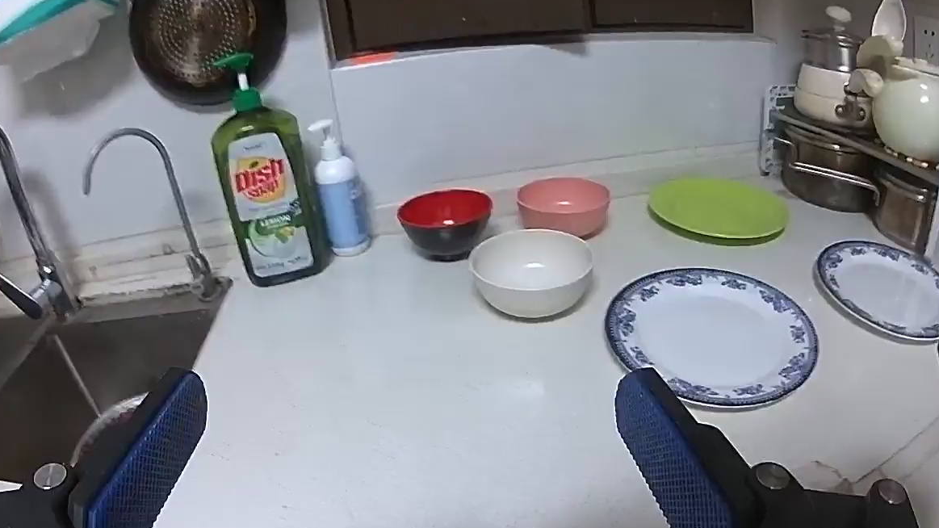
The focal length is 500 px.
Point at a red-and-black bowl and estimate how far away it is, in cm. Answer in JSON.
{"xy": [441, 236], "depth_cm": 58.6}
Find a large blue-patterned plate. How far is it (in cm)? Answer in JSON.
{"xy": [719, 335], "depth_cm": 40.1}
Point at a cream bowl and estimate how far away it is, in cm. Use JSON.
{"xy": [535, 273], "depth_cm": 54.7}
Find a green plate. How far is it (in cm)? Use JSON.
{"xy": [710, 207], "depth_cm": 64.9}
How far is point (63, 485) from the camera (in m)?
0.060
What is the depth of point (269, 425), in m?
0.393
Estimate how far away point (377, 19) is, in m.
0.672
